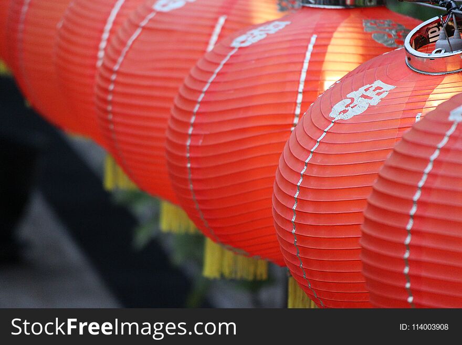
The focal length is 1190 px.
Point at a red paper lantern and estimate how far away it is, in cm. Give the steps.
Location: (261, 113)
Edge pixels: (188, 214), (337, 8)
Apparent size = √((337 − 188)² + (214 − 8)²) = 254 px
True size ≈ 34.6 cm
Distance = focal length × true size / apparent size = 1190 × 34.6 / 254 = 162.1 cm
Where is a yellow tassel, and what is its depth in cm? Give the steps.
Location: (231, 264)
Edge pixels: (203, 257), (267, 274)
Apparent size = √((267 − 203)² + (274 − 257)²) = 66 px
True size ≈ 10.4 cm
Distance = focal length × true size / apparent size = 1190 × 10.4 / 66 = 187.5 cm
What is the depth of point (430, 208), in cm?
123.0
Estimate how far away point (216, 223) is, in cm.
167.7
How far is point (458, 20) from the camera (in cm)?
147.1
